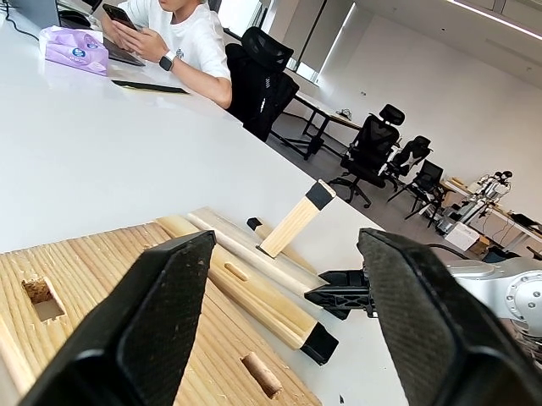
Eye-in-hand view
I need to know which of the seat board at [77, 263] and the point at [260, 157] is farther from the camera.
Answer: The point at [260, 157].
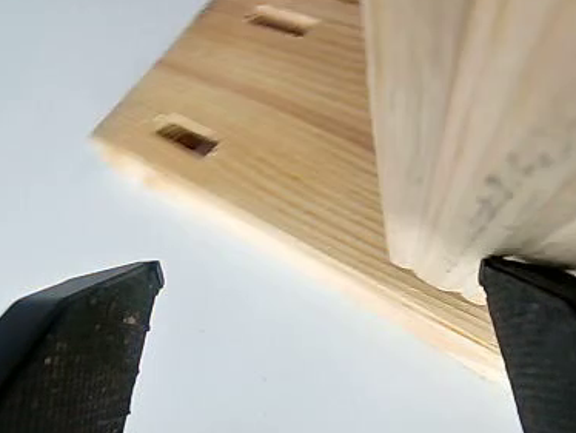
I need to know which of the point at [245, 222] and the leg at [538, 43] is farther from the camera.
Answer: The point at [245, 222].
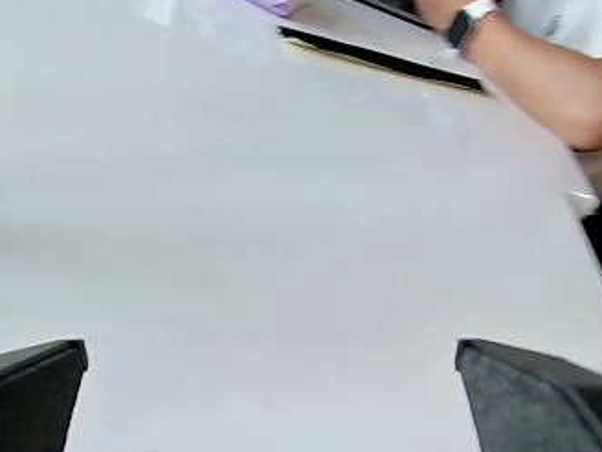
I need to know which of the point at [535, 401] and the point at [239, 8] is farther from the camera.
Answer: The point at [239, 8].
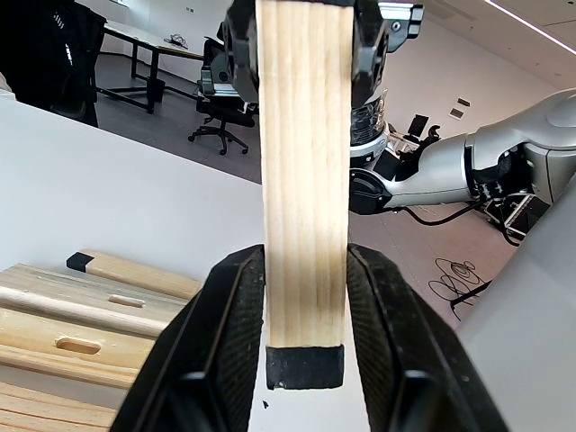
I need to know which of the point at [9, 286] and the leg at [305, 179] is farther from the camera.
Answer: The point at [9, 286].
